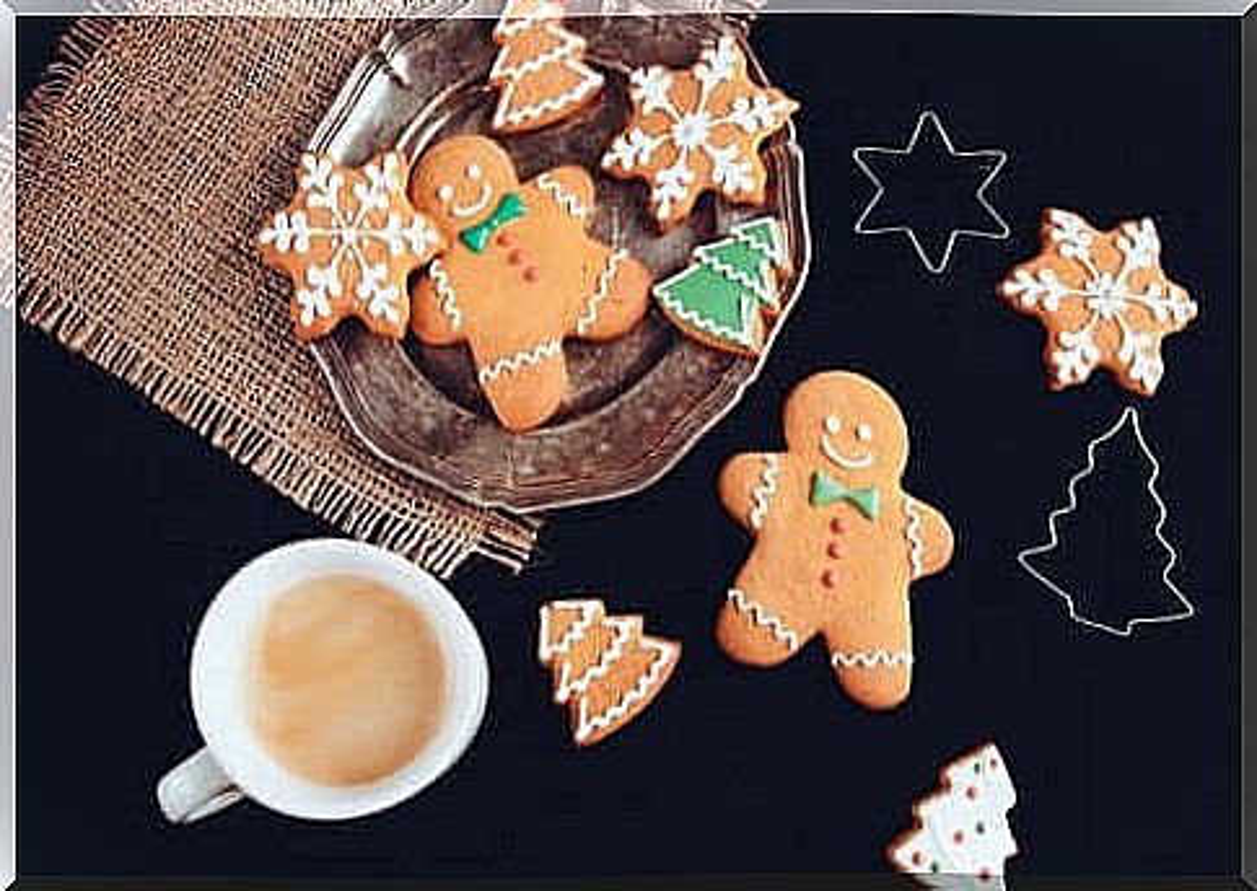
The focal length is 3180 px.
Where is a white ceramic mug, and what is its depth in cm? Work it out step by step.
Location: (229, 710)
Opposite edges: (159, 783), (460, 607)
Apparent span = sqrt((460 - 159)^2 + (783 - 607)^2) = 349 px
Physical span: about 11.1 cm
Distance = focal length * physical span / apparent span = 3180 * 11.1 / 349 = 101.1 cm
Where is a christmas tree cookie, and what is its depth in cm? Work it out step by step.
Location: (602, 666)
Opposite edges: (553, 604), (638, 713)
Apparent span = sqrt((638 - 553)^2 + (713 - 604)^2) = 138 px
Physical span: about 4.5 cm
Distance = focal length * physical span / apparent span = 3180 * 4.5 / 138 = 103.7 cm
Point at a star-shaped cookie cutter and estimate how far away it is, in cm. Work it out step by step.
Location: (908, 229)
Opposite edges: (853, 159), (1006, 224)
Apparent span = sqrt((1006 - 853)^2 + (224 - 159)^2) = 166 px
Physical span: about 5.5 cm
Distance = focal length * physical span / apparent span = 3180 * 5.5 / 166 = 105.4 cm
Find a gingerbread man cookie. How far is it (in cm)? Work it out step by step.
Location: (833, 540)
Opposite edges: (833, 371), (856, 700)
Apparent span = sqrt((856 - 833)^2 + (700 - 371)^2) = 330 px
Physical span: about 10.7 cm
Distance = focal length * physical span / apparent span = 3180 * 10.7 / 330 = 103.1 cm
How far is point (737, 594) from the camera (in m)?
1.035
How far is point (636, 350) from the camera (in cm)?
104.5
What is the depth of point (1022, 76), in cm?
106.1
